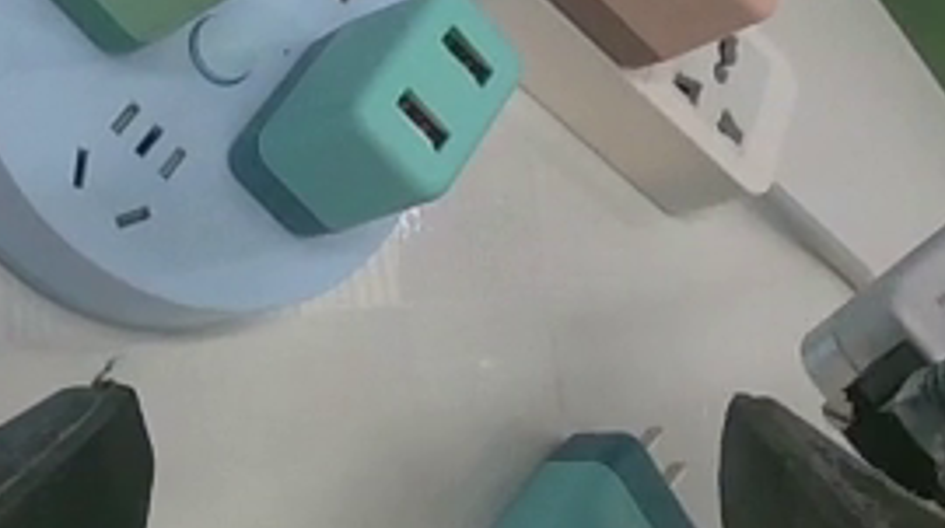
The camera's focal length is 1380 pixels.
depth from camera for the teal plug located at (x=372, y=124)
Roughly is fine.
9 in
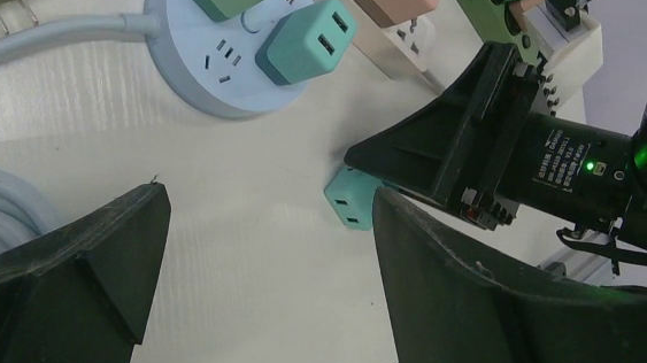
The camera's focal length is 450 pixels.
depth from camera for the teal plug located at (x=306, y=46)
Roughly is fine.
9 in
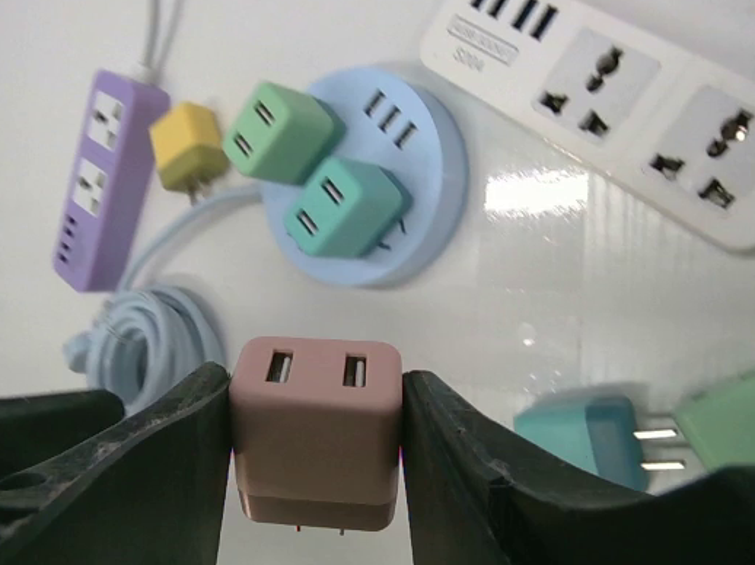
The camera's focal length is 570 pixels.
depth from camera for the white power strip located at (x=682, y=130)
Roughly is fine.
8 in
